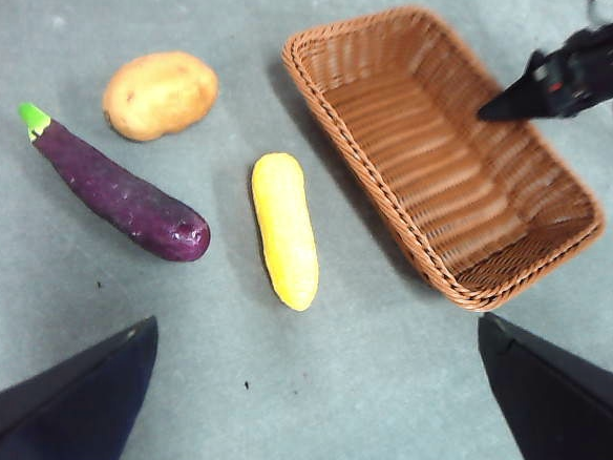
The basket near (427, 160) vs the eggplant near (118, 191): is the first one nearer the camera?
=> no
Tell me which of the potato near (160, 96) and the spot at (282, 452) sits nearer to the lens.
=> the spot at (282, 452)
The cob near (286, 230) — depth (meters)?
=> 0.36 m
Measured from the camera, is the spot at (133, 18) farther than the spot at (446, 325)?
=> yes
I'm trying to figure out if the spot at (580, 19) or the spot at (418, 206) is closer to the camera. Which?
=> the spot at (418, 206)
Using depth, how far is the basket near (427, 160) from the eggplant near (118, 191) (meters)?
=> 0.30 m
Give the 3D distance separating the spot at (446, 325) and the spot at (282, 452). (Unit: meters)
=> 0.17 m
